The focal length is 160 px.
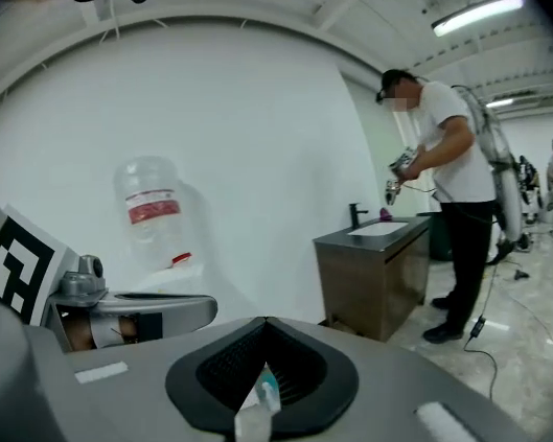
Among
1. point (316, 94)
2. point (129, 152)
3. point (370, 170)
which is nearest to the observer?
point (129, 152)

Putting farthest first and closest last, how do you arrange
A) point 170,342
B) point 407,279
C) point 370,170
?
point 370,170, point 407,279, point 170,342

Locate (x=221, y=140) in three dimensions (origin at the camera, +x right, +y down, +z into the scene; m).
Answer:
(-0.283, -0.424, 0.755)

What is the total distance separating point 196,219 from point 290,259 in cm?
57.2

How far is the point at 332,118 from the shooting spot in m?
1.08

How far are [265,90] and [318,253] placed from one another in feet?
3.59

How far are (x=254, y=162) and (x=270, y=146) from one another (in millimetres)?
142

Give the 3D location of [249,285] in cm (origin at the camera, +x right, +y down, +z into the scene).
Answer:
(-15.0, 36.0, 82.2)

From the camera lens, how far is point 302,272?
3.172ft

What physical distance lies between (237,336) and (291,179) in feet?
3.01

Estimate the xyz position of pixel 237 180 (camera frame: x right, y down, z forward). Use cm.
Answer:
(-19.8, -21.3, 79.5)

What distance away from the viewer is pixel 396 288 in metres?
0.67

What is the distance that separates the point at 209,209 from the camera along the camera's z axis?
28.88 inches

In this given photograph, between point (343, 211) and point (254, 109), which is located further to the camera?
point (343, 211)

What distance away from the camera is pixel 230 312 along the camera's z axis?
774 mm

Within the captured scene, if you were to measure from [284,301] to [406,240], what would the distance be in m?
0.78

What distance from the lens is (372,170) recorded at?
1275mm

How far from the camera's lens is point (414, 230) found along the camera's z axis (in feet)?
2.50

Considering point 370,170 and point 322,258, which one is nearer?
point 322,258

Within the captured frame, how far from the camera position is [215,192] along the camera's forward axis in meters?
0.75

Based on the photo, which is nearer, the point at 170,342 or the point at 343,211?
the point at 170,342

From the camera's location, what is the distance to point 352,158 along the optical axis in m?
1.16
